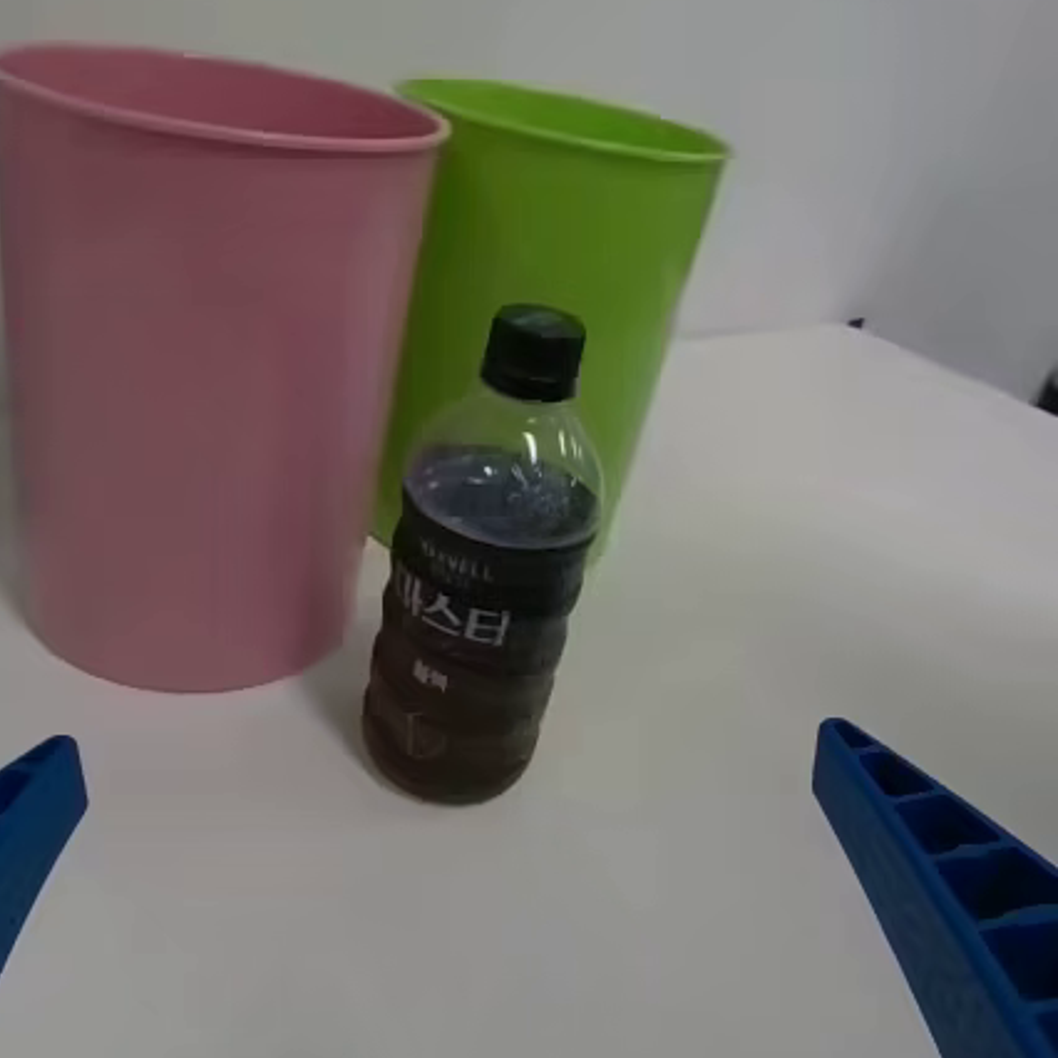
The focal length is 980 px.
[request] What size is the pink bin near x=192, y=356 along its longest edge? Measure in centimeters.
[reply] I'd guess 26 cm.
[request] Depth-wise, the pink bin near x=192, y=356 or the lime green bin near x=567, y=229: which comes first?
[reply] That's the pink bin.
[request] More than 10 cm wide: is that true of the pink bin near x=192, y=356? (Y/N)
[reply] Y
